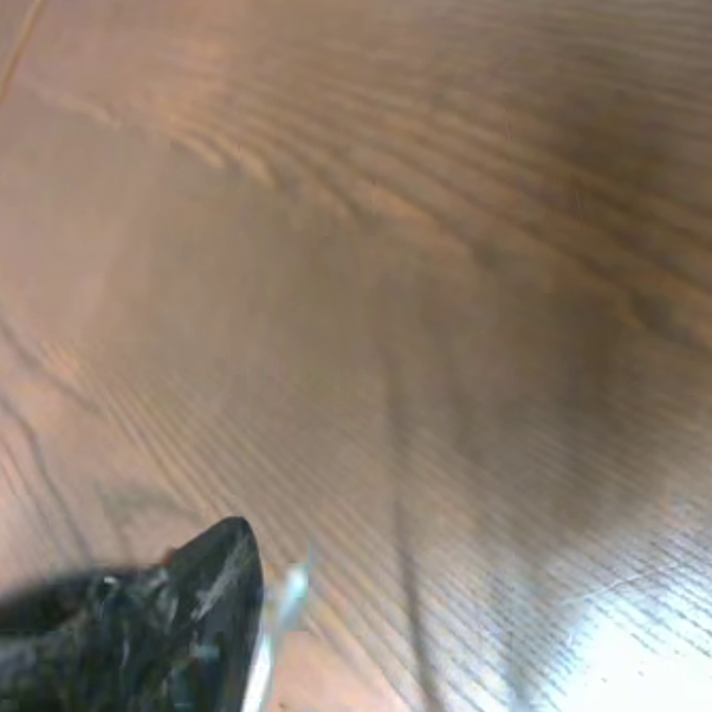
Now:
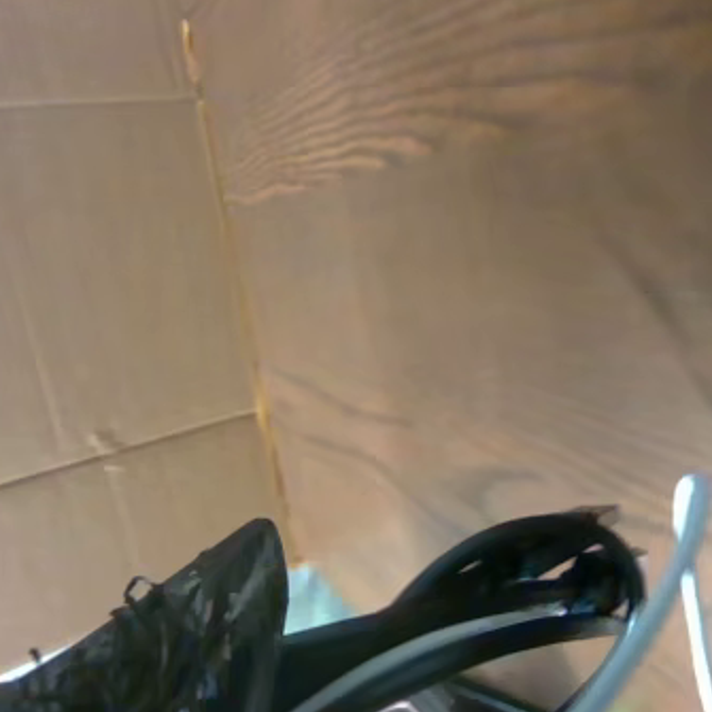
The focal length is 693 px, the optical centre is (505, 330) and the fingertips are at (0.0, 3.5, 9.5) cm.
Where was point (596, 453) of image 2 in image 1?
[271, 526]
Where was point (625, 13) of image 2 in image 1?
[498, 199]
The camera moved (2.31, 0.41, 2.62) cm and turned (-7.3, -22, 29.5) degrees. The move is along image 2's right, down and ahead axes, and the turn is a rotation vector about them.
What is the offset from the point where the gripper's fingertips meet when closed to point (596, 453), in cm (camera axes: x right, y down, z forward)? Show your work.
In image 1: (271, 526)
Lens distortion: small
Corrected for the turn = (271, 526) rotated by (7.3, 22, -29.5) degrees = (634, 451)
Parallax in x = 634 − 596 = 38 px
Pixels from centre = 634 − 505 = 129 px
Depth = (focal length × move right − pixels from centre × move ahead) / parallax = (693 × 2.31 − 129 × 2.62) / 38 = (1600.83 − 337.98) / 38 = 1262.85 / 38 = 33.2 cm
Right of the camera = (x − centre x) × depth / focal length = (596 − 505) × 33.2 / 693 = 4.4 cm
Down from the camera = (y − centre y) × depth / focal length = (453 − 330) × 33.2 / 693 = 5.9 cm
Offset = (right, down, depth) − fingertips = (4.4, 5.9, 33.2) − (0.0, 3.5, 9.5) = (4.4, 2.4, 23.7) cm
Between the fingers? no
